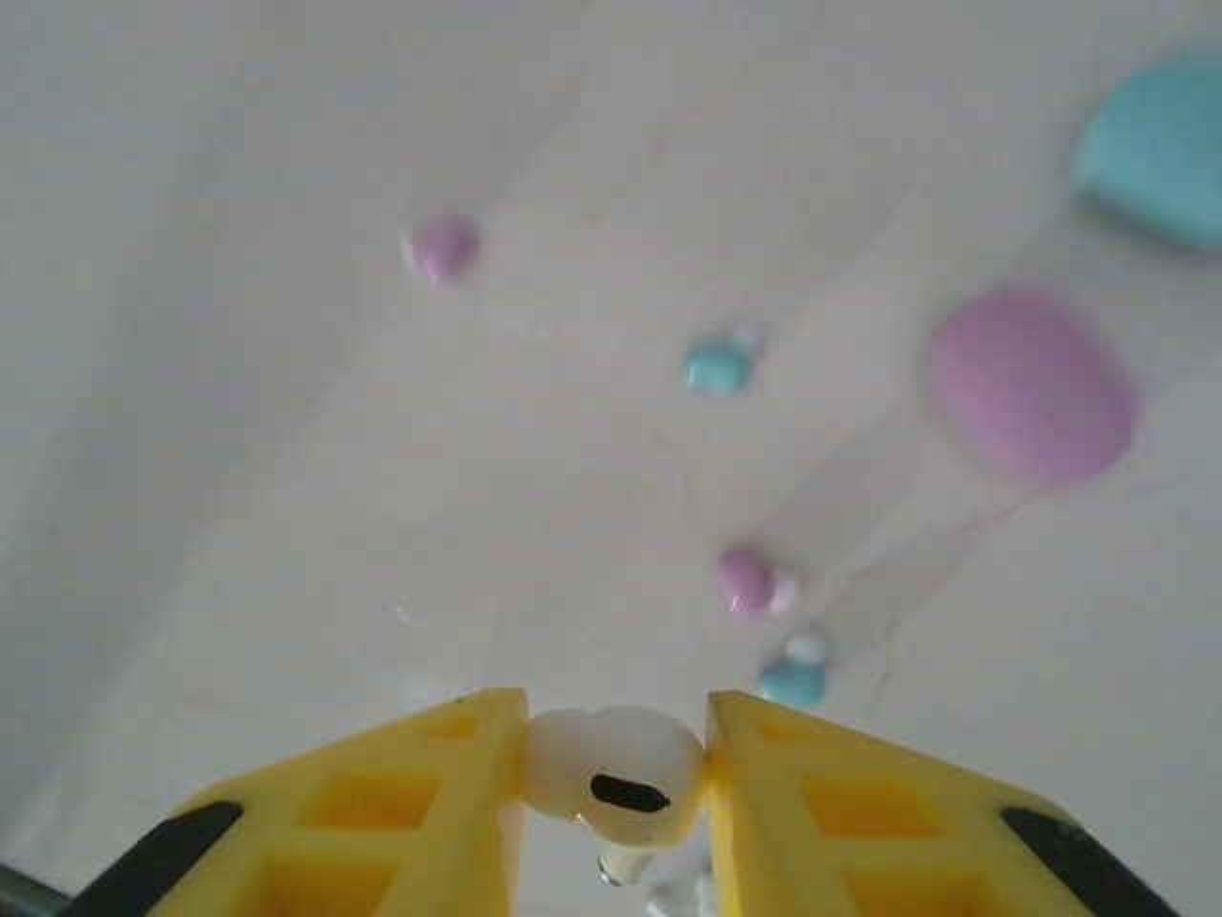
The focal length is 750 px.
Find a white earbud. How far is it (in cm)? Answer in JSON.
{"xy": [611, 768], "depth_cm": 8.0}
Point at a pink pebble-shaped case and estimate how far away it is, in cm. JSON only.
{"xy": [1033, 384], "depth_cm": 20.5}
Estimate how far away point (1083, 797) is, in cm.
22.6
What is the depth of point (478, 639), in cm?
27.7
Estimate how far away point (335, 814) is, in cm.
6.9
